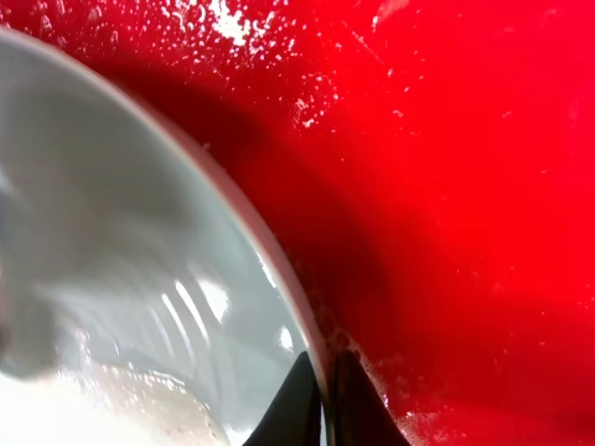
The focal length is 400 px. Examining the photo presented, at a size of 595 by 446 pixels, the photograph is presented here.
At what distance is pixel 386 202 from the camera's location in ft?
0.27

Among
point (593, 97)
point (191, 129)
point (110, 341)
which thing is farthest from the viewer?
point (110, 341)

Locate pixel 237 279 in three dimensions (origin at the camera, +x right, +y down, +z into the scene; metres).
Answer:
(-0.014, 0.013, 0.097)

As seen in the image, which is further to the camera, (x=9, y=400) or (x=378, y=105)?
(x=9, y=400)

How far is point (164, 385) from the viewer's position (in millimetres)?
117

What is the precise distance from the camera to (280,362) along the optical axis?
98mm

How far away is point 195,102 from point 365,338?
6.7 centimetres

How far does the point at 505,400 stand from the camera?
0.08 metres

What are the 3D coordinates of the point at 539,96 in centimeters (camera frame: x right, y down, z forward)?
(4.1, -2.2, 6.5)

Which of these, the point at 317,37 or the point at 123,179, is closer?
the point at 317,37

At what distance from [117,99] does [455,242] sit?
8.2 centimetres

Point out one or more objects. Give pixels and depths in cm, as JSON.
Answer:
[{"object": "tray", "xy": [529, 186], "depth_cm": 7.0}]

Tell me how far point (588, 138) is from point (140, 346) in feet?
0.39

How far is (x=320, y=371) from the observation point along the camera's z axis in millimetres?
88

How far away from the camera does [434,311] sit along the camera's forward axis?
84 mm

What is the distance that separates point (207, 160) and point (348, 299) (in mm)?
45

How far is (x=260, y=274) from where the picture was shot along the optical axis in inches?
3.67

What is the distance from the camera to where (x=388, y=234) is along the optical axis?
83 mm
